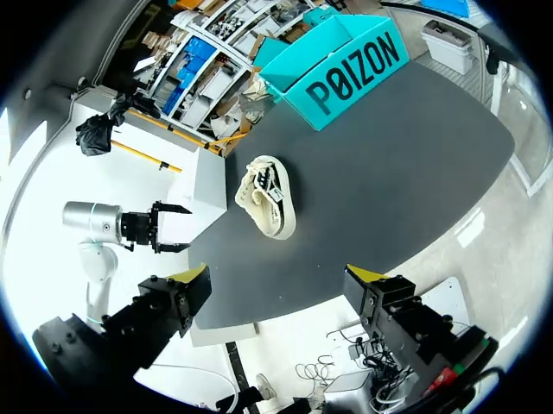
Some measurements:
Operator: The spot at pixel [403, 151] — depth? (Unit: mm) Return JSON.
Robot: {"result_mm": 297}
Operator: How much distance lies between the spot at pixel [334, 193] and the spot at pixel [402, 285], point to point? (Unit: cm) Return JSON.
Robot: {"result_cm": 32.8}
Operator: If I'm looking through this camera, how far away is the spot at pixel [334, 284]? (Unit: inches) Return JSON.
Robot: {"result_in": 12.7}
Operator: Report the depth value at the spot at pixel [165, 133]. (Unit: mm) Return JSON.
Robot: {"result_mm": 1892}
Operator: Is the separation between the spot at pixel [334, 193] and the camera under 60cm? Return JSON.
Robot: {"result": true}
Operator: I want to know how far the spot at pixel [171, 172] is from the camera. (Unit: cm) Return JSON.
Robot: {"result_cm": 196.2}
